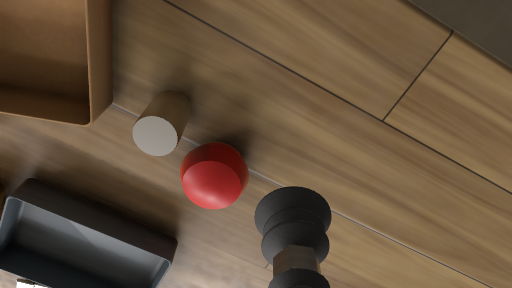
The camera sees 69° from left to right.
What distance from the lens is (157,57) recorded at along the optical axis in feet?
1.358

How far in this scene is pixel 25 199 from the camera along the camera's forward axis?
462 mm

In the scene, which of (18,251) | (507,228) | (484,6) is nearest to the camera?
(507,228)

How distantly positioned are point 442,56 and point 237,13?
223mm

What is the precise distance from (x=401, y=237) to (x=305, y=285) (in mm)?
482

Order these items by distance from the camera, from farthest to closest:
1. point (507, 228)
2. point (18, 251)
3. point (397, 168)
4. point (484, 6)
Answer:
point (484, 6), point (18, 251), point (507, 228), point (397, 168)

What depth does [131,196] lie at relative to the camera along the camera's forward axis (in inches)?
19.97

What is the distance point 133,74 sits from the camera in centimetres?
42.4

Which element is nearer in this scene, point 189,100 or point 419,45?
point 419,45

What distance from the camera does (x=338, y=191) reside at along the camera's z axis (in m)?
0.491

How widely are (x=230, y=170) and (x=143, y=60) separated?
156 millimetres

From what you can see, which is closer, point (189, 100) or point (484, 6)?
point (189, 100)

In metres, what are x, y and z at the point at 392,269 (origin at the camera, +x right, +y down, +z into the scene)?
(0.201, 0.185, 0.554)

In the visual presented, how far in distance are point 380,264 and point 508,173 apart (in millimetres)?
209

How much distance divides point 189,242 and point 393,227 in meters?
0.288

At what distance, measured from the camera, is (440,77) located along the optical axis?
16.25 inches

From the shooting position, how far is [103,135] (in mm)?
464

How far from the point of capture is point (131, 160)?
0.480 m

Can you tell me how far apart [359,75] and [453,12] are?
832 millimetres

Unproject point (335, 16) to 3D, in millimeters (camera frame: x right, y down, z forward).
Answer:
(82, -131, 386)

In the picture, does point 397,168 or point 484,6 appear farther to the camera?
point 484,6

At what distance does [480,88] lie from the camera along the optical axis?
41.7cm

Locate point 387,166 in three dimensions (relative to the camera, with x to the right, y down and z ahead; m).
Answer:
(0.165, 0.028, 0.470)
